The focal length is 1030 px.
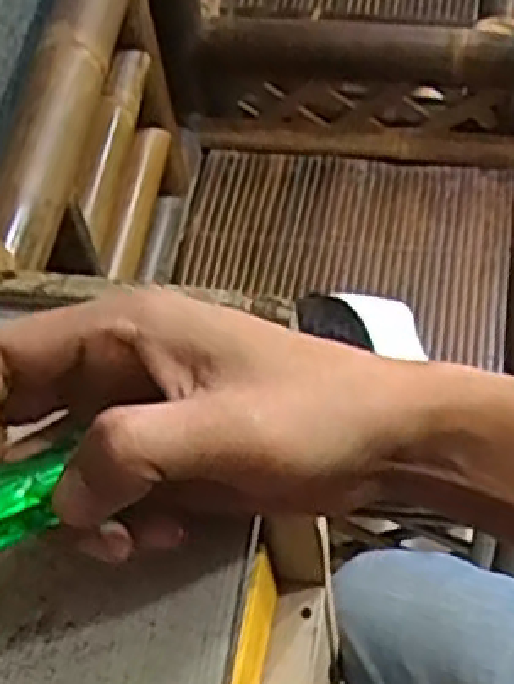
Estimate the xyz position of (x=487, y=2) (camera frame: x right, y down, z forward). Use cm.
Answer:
(31.2, -45.2, 142.6)

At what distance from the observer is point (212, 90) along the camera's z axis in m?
1.290

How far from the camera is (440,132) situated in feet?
4.318

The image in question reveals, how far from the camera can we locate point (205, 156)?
127.1 cm

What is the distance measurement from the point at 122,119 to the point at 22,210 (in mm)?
251

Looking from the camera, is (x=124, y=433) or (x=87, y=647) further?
(x=87, y=647)

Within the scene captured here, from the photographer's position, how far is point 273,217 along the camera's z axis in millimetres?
1205

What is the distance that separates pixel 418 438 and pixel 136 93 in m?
0.793

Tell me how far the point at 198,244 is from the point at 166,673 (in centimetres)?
89.1

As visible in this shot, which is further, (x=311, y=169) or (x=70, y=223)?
(x=311, y=169)

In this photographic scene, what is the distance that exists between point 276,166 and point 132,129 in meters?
0.237

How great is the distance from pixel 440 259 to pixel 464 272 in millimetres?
32

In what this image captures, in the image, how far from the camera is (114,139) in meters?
1.022

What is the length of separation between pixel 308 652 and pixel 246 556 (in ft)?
0.946

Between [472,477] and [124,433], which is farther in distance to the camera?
[472,477]

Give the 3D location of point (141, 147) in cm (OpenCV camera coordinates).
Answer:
(-11.6, -19.7, 111.4)

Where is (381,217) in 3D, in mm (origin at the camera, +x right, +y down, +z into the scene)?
(145, -143, 1212)

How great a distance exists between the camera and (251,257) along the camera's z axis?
1.184 metres

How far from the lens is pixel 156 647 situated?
34.2cm

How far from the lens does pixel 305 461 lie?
0.303m

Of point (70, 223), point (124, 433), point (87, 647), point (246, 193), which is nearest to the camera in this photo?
point (124, 433)

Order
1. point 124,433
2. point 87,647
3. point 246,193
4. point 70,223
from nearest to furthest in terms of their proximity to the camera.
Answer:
point 124,433 < point 87,647 < point 70,223 < point 246,193

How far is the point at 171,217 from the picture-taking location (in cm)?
121.6
